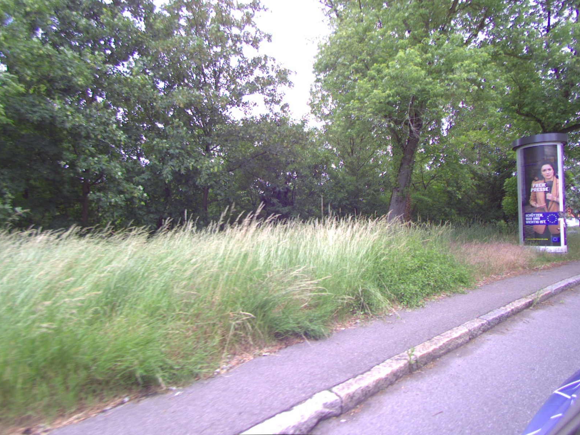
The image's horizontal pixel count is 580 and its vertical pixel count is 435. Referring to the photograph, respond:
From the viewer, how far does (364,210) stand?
26354mm

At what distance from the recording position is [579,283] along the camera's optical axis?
796 centimetres

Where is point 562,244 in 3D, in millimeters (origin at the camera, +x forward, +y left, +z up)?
(12378, -9079, -854)

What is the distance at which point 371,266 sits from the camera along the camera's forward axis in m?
6.31

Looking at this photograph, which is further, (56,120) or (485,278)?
(56,120)

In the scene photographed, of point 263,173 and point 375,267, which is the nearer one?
point 375,267

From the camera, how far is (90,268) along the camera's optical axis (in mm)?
4538

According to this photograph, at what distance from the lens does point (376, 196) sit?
24506 mm

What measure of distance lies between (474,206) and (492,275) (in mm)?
15868

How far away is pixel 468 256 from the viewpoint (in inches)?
346

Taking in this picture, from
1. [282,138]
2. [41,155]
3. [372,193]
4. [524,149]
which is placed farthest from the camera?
[372,193]

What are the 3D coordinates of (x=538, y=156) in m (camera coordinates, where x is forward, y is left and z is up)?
(12.70, -8.53, 2.04)

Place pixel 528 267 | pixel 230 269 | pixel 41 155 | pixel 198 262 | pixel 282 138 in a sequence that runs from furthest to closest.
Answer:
pixel 282 138 > pixel 41 155 > pixel 528 267 > pixel 230 269 > pixel 198 262

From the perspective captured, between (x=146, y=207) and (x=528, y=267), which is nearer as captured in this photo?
(x=528, y=267)

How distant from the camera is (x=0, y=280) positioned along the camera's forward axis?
395 cm

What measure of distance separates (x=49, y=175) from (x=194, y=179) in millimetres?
4787

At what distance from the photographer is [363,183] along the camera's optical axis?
24003 millimetres

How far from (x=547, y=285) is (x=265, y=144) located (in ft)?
41.2

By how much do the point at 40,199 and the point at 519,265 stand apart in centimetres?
1524

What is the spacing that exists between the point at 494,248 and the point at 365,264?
5.00 metres

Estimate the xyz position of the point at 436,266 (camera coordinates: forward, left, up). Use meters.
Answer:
(6.94, -2.77, -0.89)

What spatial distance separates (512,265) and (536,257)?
139 cm

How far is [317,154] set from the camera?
23615 mm
